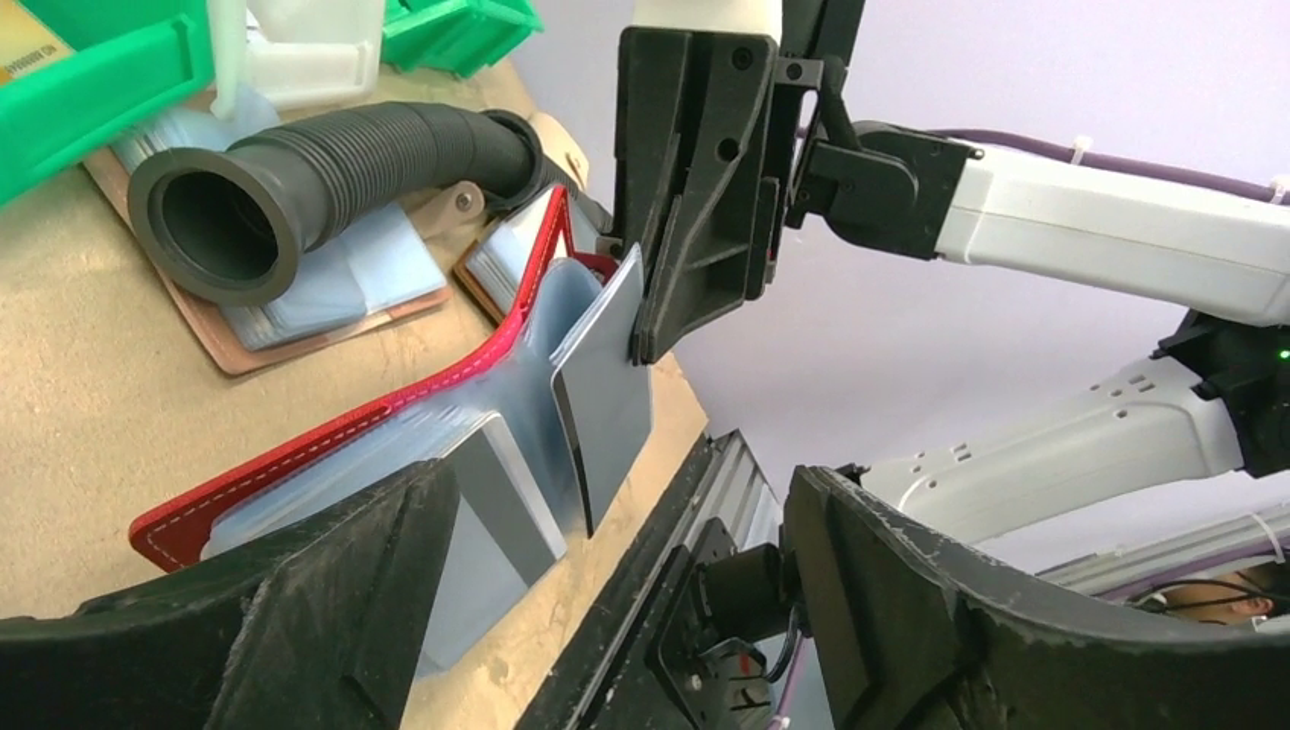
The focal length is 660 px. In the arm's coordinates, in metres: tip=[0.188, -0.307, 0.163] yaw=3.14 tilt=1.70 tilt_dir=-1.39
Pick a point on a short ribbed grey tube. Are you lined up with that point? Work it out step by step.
Short ribbed grey tube: at (207, 216)
Where the gripper would land if lowered straight down: (217, 688)
Offset right in the image ≈ -0.101 m
Offset up in the image ≈ 0.117 m
Image right, in the arm's axes = (cos(yaw), sin(yaw)) = (cos(3.14), sin(3.14)) = (-1.000, 0.002)
Image up, in the arm's axes = (-sin(yaw), cos(yaw)) = (-0.002, -1.000)
Move = offset right × image right + offset up × image up = -0.101 × (-1.000, 0.002) + 0.117 × (-0.002, -1.000) = (0.101, -0.117) m
Target = tip + move = (0.188, -0.307) + (0.101, -0.117) = (0.289, -0.424) m
Distance to move = √(0.101² + (-0.117)²) = 0.155 m
Lined up (within 0.02 m)? 0.155 ≥ 0.02, so no
